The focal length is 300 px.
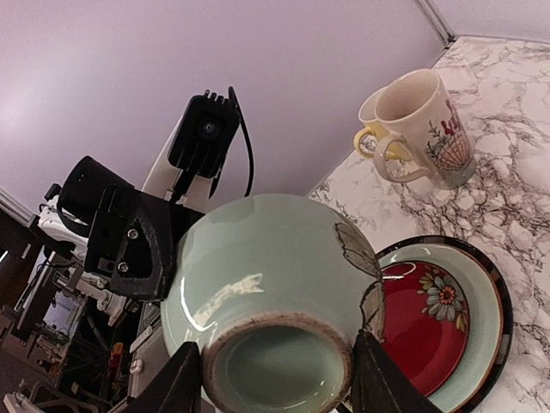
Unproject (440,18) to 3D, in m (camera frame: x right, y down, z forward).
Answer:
(0.407, -0.438, 0.520)

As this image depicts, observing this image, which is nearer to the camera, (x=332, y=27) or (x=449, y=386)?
(x=449, y=386)

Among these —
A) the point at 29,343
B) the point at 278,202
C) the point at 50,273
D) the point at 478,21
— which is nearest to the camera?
the point at 278,202

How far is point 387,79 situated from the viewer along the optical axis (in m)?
0.595

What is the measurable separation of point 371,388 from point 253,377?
1.71 inches

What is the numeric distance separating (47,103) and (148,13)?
0.944ft

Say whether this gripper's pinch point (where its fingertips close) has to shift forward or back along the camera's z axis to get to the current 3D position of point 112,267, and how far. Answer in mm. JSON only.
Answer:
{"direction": "forward", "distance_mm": 87}

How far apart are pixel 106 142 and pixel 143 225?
0.508 m

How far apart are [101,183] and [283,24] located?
0.471m

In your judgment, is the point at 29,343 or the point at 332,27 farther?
the point at 29,343

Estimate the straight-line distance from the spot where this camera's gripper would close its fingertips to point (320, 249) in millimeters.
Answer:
43

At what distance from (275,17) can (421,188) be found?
41.7cm

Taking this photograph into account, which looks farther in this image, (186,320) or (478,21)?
(478,21)

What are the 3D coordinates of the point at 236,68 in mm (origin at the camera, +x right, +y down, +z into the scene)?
(-61, -266, 537)

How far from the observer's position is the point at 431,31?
1.821ft

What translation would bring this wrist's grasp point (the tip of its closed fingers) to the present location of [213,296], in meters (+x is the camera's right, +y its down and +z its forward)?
(-0.020, -0.020, 0.005)

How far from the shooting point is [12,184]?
54.4cm

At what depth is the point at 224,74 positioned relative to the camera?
0.539 m

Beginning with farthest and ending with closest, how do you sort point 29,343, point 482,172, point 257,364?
point 29,343 > point 482,172 > point 257,364

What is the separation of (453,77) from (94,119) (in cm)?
71.6

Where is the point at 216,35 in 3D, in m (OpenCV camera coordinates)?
(-0.097, -0.324, 0.502)

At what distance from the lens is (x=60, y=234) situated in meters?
0.385

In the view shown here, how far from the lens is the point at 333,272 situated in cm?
10.3

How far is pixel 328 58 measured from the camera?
0.557 meters

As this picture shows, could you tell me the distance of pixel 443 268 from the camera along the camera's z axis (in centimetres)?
25.6

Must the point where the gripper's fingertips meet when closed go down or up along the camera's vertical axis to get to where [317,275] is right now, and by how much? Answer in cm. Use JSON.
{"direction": "up", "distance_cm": 2.7}

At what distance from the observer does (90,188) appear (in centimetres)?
22.8
